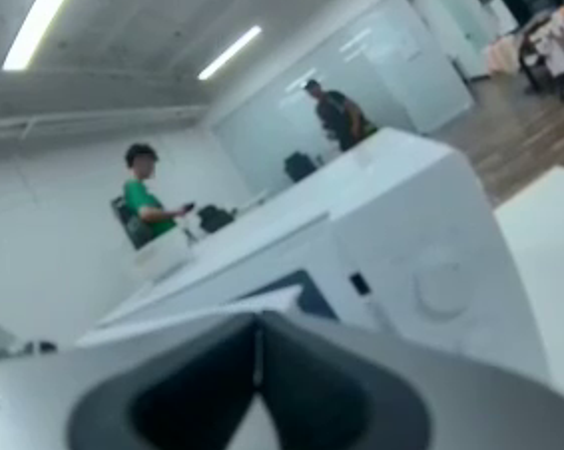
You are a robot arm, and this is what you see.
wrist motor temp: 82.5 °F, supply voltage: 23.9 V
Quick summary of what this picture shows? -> A tilted, blurry view of a bright indoor room with a large white object in front, a person in a green top seated on the left, and another person in dark clothing farther back.
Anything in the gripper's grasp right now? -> Nothing visible
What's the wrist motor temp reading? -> The wrist motor temp is 82.5 °F.
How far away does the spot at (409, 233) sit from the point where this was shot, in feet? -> 0.6 ft
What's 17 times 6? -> 17 times 6 is 102.
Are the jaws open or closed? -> The gripper looks closed, with its two dark fingers meeting in the middle.
